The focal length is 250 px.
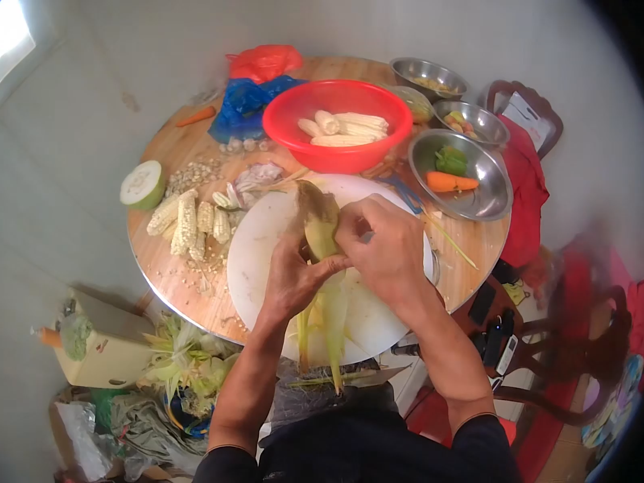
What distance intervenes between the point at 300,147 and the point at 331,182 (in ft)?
0.384

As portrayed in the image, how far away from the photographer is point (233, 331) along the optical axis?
1.499 ft

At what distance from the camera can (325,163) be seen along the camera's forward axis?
1.970 feet

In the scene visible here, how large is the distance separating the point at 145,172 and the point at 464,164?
90.9 centimetres

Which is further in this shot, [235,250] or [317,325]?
[235,250]

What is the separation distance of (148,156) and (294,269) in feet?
2.845

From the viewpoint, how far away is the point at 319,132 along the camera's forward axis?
638 millimetres

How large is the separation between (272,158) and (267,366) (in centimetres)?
55.9

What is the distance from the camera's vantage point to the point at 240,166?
2.190ft

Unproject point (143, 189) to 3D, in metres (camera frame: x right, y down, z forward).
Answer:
(-0.474, -0.145, 0.528)

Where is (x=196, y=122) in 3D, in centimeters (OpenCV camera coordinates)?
(-50.6, -50.5, 84.9)

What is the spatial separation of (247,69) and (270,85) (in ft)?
1.033

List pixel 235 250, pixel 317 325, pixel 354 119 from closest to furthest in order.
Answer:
1. pixel 317 325
2. pixel 235 250
3. pixel 354 119

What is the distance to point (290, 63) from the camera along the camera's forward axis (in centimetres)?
103.3

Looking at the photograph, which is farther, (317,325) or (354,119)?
(354,119)

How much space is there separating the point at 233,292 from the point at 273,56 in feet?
3.901

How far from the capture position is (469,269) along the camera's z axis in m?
0.497

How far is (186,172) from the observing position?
0.668 meters

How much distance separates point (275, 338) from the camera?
11.85 inches

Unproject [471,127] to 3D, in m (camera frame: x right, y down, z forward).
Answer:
(0.522, -0.383, 0.669)

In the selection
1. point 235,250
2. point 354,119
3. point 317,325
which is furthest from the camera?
point 354,119

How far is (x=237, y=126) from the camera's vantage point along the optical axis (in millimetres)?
693

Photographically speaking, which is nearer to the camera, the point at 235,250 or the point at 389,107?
the point at 235,250
